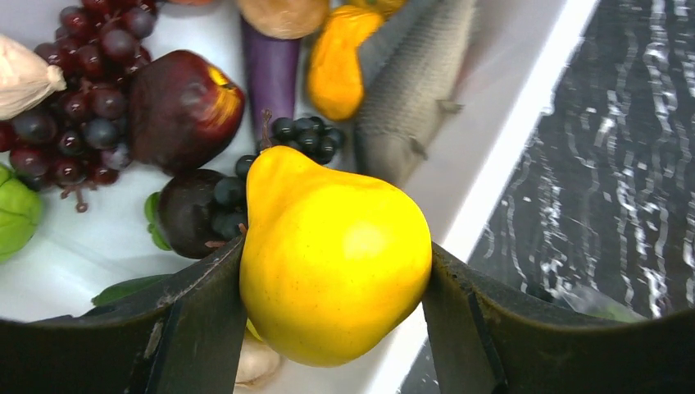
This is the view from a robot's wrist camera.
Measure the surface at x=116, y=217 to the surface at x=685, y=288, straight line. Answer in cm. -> 59.2 cm.
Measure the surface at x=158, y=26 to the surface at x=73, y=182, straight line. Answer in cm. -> 13.7 cm.
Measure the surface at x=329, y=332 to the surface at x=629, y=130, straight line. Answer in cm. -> 44.6 cm.
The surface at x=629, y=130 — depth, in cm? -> 38.8 cm.
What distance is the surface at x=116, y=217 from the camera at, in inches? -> 10.7 in.
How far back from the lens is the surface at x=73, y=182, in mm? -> 238 mm.
